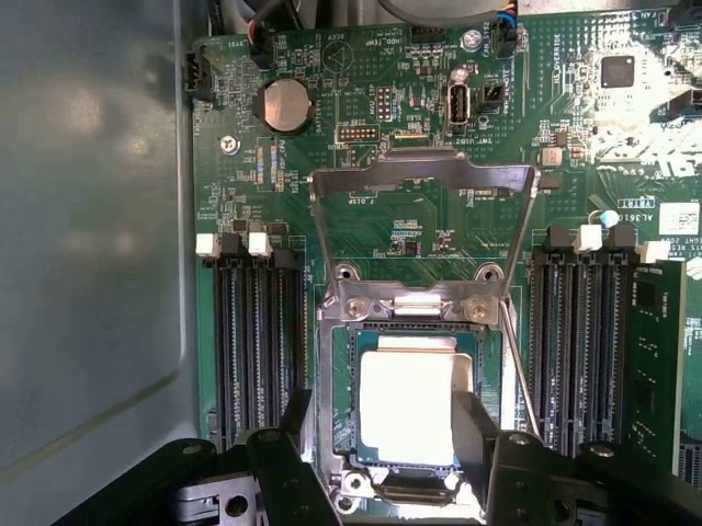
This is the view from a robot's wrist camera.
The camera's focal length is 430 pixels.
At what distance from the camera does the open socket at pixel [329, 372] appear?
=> The depth is 17 cm.
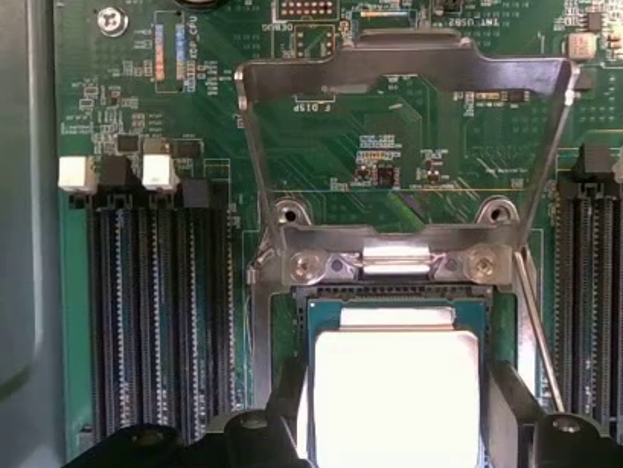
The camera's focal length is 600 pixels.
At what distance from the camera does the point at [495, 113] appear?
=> The depth is 16 cm.
